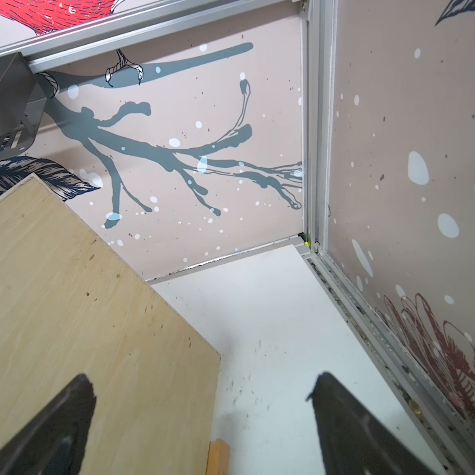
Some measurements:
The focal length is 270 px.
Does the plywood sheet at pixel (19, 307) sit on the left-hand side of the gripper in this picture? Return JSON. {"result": true}
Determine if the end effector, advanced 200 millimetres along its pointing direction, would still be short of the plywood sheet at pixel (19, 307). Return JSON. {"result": false}
